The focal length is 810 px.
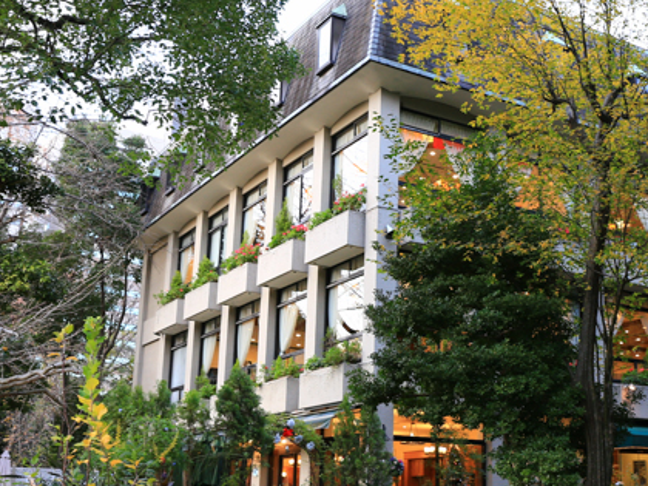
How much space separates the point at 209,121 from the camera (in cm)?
1306

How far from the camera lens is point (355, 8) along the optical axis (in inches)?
971

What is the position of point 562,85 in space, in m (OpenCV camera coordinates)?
(3.39, -2.25, 11.24)

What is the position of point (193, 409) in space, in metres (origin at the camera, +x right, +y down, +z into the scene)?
(-3.12, 4.11, 20.68)

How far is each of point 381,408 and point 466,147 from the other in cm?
1117

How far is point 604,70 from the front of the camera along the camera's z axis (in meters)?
10.6

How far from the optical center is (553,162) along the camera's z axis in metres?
10.9

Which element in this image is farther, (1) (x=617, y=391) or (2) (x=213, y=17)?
(1) (x=617, y=391)

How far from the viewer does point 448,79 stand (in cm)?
1256

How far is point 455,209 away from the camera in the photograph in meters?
11.1

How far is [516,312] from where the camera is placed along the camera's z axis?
1031 centimetres

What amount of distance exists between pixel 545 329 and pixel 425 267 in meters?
1.87

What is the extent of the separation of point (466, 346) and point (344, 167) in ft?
48.3

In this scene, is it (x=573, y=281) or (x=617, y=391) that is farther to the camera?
(x=617, y=391)

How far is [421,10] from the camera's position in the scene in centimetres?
1180

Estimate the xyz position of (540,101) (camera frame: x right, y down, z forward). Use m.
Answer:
(3.07, -2.02, 11.23)

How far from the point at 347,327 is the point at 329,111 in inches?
258

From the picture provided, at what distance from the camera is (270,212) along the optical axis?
28.5 m

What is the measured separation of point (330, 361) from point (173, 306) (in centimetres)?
1300

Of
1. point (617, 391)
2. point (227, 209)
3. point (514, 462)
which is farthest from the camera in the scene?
point (227, 209)

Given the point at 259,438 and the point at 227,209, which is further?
the point at 227,209

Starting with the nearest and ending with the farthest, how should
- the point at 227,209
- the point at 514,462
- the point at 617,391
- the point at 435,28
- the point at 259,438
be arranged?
1. the point at 514,462
2. the point at 435,28
3. the point at 259,438
4. the point at 617,391
5. the point at 227,209

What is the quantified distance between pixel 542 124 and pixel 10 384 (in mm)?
7504
